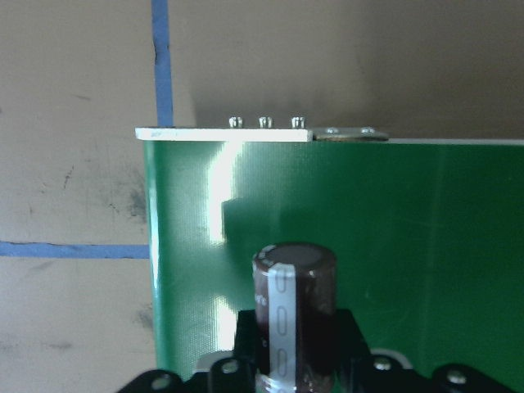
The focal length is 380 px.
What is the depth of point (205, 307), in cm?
18.9
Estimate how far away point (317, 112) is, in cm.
23.2
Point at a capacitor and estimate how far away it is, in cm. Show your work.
Position in the image: (293, 273)
Edges: (256, 317), (335, 317)
Size in the image = 335 − 256 = 79 px
Real size ≈ 2.8 cm
Distance = focal length × real size ÷ size in the image = 380 × 2.8 ÷ 79 = 13.5 cm
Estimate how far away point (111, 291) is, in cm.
26.9
